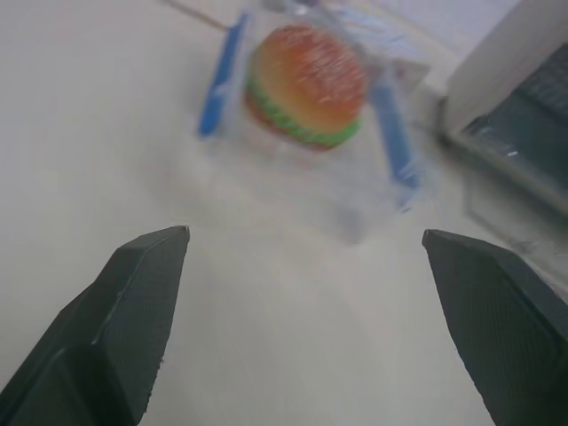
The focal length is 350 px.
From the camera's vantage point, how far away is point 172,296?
89 millimetres

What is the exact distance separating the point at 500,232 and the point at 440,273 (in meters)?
0.23

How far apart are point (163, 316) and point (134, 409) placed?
2.1cm

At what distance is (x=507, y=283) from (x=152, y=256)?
0.238 ft

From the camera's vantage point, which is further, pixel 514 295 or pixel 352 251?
pixel 352 251

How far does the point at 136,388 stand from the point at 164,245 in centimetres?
3.1

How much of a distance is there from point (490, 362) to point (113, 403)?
7.3cm

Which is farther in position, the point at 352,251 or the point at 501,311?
the point at 352,251

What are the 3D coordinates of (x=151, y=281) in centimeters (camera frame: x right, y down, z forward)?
(-2.8, 1.4, 7.5)

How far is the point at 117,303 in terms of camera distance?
0.202ft

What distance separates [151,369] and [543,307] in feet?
0.25

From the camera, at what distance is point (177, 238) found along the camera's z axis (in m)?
0.09

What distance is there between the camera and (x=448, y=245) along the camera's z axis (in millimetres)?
90

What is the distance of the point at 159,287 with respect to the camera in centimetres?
8.0

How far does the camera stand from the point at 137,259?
0.07 meters

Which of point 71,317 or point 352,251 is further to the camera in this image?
point 352,251

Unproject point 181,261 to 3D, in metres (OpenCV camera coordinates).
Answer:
(-0.029, 0.013, 0.097)

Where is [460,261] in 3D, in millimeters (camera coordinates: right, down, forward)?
(43, 11, 84)

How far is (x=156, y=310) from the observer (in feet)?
0.25

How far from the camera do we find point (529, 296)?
0.06 meters

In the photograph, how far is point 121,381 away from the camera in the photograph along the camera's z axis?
0.06m
